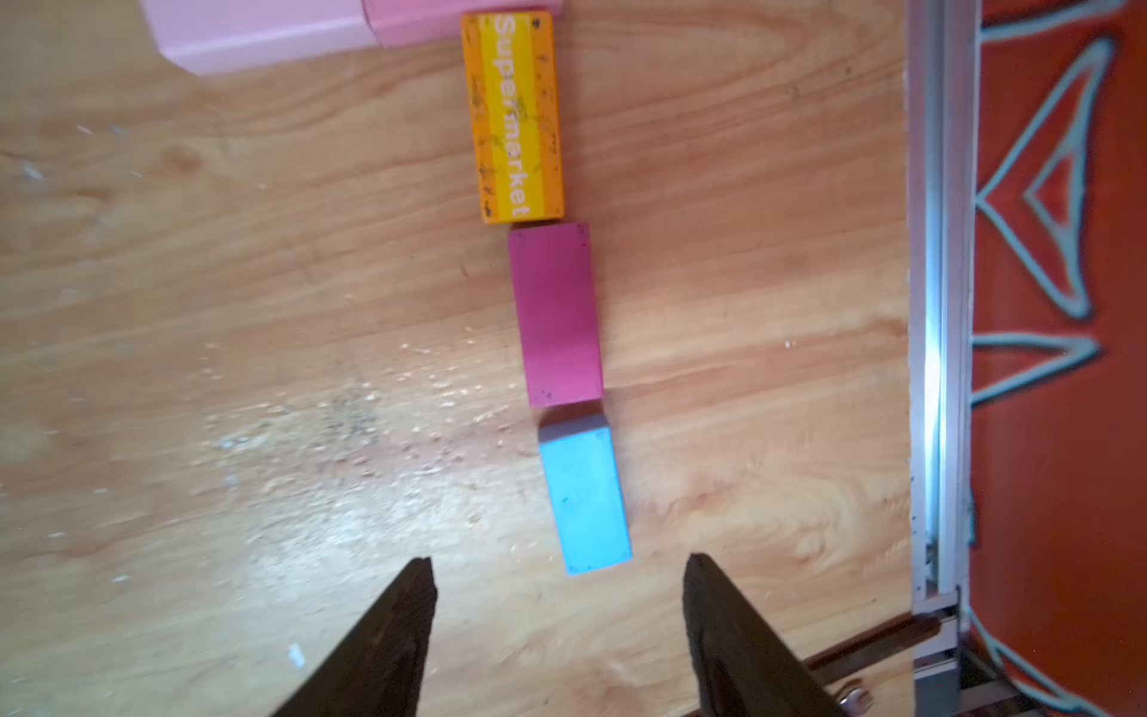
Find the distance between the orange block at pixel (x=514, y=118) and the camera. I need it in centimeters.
Roughly 13.2 cm from the viewpoint.
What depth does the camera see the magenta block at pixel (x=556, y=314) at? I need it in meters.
Close to 0.145 m.
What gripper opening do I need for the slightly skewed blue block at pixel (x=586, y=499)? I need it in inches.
My estimate is 1.1 in.
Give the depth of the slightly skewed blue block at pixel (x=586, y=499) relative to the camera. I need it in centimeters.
Roughly 16.1 cm from the viewpoint.
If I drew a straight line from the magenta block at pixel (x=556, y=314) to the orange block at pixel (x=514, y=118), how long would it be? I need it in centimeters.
About 6.2 cm apart.
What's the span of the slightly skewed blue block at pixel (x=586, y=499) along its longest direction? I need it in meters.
I'd put the slightly skewed blue block at pixel (x=586, y=499) at 0.059 m.
